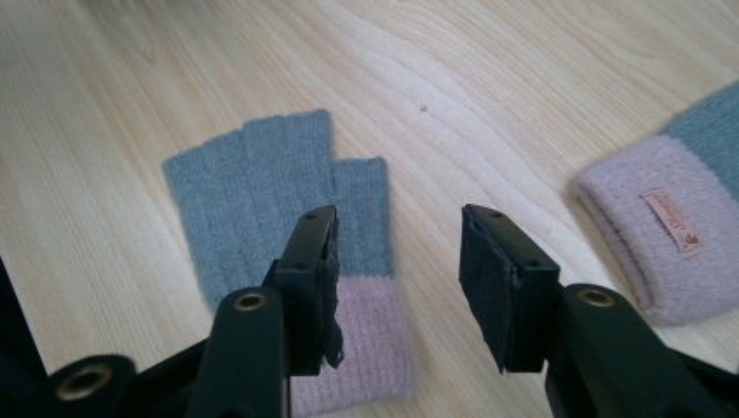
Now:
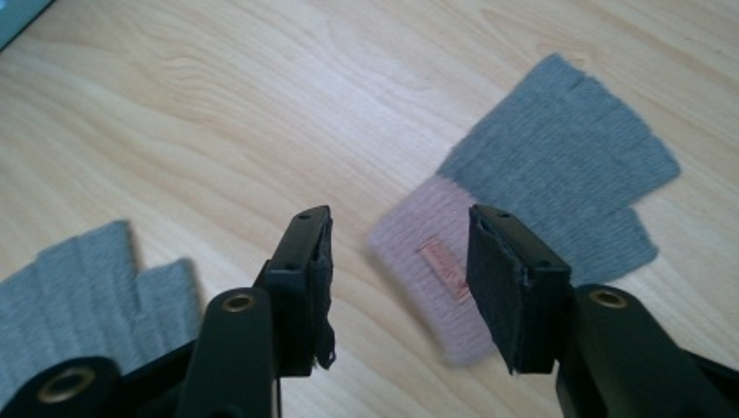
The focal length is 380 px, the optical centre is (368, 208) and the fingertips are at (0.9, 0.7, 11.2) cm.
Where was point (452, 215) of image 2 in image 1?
[681, 172]
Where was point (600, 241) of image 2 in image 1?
out of view
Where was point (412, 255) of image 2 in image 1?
[635, 199]
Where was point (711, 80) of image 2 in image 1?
out of view
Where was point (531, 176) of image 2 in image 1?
out of view
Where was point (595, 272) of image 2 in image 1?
out of view
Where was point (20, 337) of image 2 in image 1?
[220, 189]
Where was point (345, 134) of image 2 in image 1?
[558, 82]
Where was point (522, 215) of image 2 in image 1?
out of view
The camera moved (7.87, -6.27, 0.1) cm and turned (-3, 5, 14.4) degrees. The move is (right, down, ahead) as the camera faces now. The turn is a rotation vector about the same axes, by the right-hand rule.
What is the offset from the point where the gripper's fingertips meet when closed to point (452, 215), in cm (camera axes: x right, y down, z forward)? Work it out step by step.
Same point in image 1: (681, 172)
Lens distortion: small
Corrected for the turn = (681, 172) rotated by (3, -5, -14.4) degrees = (613, 86)
Shift in x = 613 - 452 = 161 px
Pixels from centre = 613 - 368 = 245 px
Depth = (focal length × move right - pixels from centre × move ahead) / shift = (380 × 7.87 - 245 × 0.1) / 161 = (2990.6 - 24.5) / 161 = 2966.1 / 161 = 18.4 cm
Right of the camera = (x - centre x) × depth / focal length = (452 - 368) × 18.4 / 380 = 4.1 cm
Down from the camera = (y - centre y) × depth / focal length = (215 - 208) × 18.4 / 380 = 0.3 cm
From the fingertips = (right, down, depth) - fingertips = (4.1, 0.3, 18.4) - (0.9, 0.7, 11.2) = (3.2, -0.4, 7.2) cm
If I closed now, would that point be between the fingertips? no
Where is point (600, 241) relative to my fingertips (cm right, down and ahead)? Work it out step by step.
Same point in image 1: out of view, so can't triangulate
Depth ≈ 18.2 cm
Right of the camera = (x - centre x) × depth / focal length = (600 - 368) × 18.2 / 380 = 11.1 cm
Down from the camera = (y - centre y) × depth / focal length = (241 - 208) × 18.2 / 380 = 1.6 cm
From the fingertips = (right, down, depth) - fingertips = (11.1, 1.6, 18.2) - (0.9, 0.7, 11.2) = (10.2, 0.9, 7.0) cm
If I closed now, would that point be between the fingertips? no
